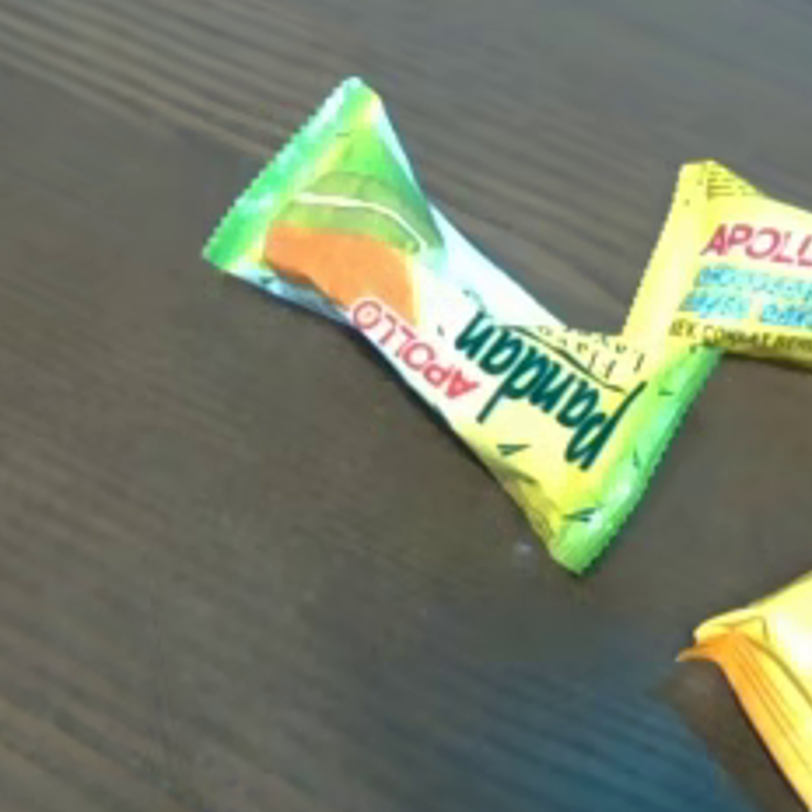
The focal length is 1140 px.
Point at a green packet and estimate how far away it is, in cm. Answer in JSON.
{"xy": [561, 400], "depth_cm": 24.0}
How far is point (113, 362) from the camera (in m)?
0.266
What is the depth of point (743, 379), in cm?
29.7
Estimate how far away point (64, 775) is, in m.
0.207
